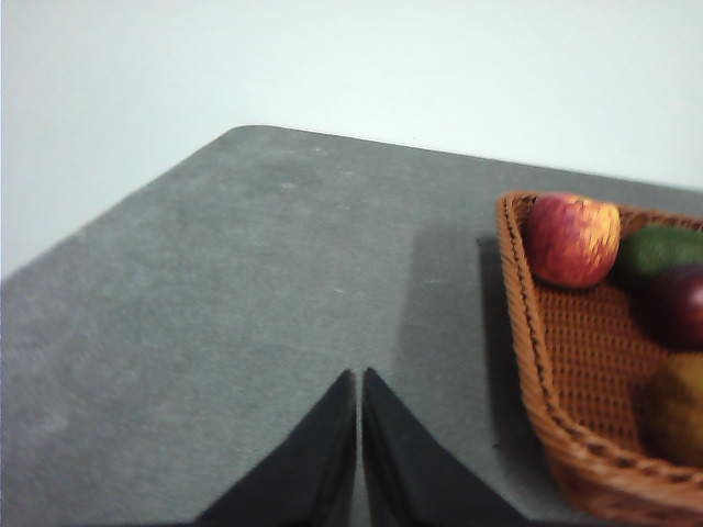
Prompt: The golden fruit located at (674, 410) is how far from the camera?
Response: Looks like 24.7 cm.

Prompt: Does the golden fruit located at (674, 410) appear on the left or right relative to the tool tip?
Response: Right, as far as I can tell.

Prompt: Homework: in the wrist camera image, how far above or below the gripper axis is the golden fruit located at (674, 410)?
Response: Roughly 8.3 cm down.

